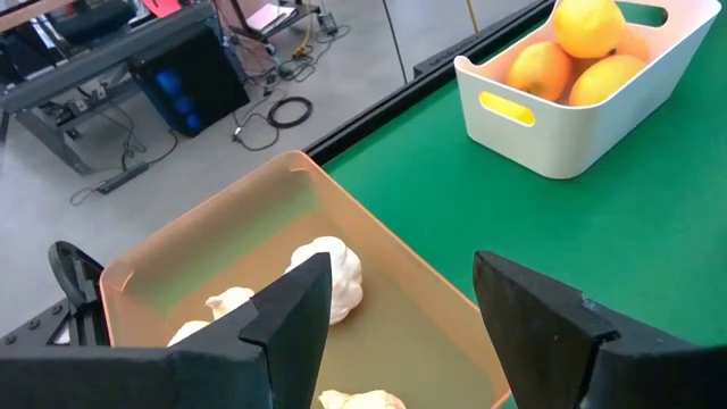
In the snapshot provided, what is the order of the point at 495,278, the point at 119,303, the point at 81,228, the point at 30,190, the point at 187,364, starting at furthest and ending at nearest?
1. the point at 30,190
2. the point at 81,228
3. the point at 119,303
4. the point at 495,278
5. the point at 187,364

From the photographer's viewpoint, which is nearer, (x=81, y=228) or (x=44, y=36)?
(x=81, y=228)

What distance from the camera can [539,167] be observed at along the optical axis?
0.323 m

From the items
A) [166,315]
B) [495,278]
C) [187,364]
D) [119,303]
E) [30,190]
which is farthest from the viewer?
[30,190]

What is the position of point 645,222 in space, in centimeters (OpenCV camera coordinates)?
(21.3, 1.1, 27.8)

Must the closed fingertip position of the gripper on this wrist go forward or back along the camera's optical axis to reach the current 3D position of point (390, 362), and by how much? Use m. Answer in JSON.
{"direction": "forward", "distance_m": 0.143}

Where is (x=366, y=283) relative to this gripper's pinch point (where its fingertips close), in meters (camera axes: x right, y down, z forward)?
(-0.010, 0.042, 0.188)

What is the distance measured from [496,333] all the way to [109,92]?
302.5 centimetres

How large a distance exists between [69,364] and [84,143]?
3.211 meters

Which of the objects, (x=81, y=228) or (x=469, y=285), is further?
(x=81, y=228)

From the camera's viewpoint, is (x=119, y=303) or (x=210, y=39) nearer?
(x=119, y=303)

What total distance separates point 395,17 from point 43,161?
8.774 ft

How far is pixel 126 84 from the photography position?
247.9cm

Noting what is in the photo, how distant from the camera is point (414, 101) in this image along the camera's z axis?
44.9cm

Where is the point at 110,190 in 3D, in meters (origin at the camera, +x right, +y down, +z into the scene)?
(-1.464, -0.100, 2.089)

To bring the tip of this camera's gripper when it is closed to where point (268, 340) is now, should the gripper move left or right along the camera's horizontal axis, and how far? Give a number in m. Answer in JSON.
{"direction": "left", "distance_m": 0.026}

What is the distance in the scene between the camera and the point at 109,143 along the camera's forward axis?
96.65 inches

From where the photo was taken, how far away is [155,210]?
6.103ft

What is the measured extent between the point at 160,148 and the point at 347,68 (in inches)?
49.89

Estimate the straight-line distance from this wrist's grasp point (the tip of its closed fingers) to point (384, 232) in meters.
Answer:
0.140

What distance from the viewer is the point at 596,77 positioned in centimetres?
31.7

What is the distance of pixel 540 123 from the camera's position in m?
0.288

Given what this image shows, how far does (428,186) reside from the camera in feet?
1.164

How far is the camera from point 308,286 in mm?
81

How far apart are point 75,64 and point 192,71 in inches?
24.22

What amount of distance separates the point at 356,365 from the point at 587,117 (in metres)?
0.243

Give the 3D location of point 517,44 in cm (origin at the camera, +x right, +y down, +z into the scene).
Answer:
(15.3, -16.5, 37.1)
